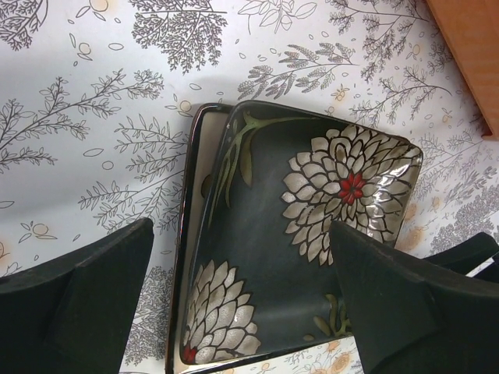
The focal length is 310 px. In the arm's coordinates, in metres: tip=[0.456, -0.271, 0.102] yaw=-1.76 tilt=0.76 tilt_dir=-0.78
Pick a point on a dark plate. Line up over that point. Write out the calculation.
Dark plate: pixel (295, 171)
Spot straight below the gripper: (201, 198)
Offset right in the picture ~ 0.075 m
Offset up in the picture ~ 0.010 m
Picture right, in the arm's axes = (cos(yaw), sin(yaw)) = (cos(-1.76), sin(-1.76)) = (-0.188, -0.982)
Picture up, in the arm's axes = (-sin(yaw), cos(yaw)) = (0.982, -0.188)
Move = offset right * picture right + offset up * picture up = 0.075 * (-0.188, -0.982) + 0.010 * (0.982, -0.188) = (-0.004, -0.076) m
Target = tip + move = (0.456, -0.271) + (-0.004, -0.076) = (0.452, -0.347) m
Length of the move = sqrt((-0.004)**2 + (-0.076)**2) = 0.076 m
Lined up to begin with (within 0.02 m)? 0.076 >= 0.02, so no
